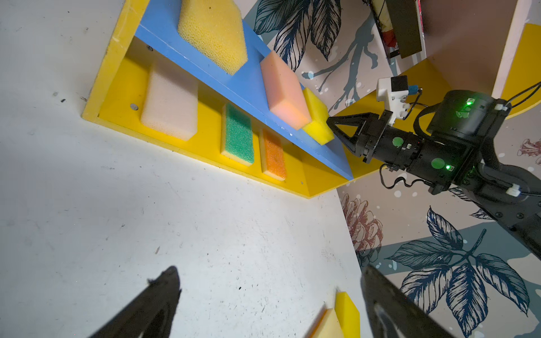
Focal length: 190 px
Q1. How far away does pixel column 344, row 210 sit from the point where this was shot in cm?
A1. Approximately 83.2 cm

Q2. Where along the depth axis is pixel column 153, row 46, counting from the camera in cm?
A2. Approximately 16.9 cm

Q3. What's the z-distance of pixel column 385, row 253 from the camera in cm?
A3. Approximately 68.7 cm

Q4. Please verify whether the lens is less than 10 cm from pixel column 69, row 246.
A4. No

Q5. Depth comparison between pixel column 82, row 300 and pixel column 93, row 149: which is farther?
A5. Pixel column 93, row 149

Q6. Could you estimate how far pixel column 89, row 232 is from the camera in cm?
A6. Approximately 18.9 cm

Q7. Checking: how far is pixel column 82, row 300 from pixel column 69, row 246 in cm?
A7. Approximately 4.7 cm

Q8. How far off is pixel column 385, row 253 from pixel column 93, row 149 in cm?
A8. Approximately 83.9 cm

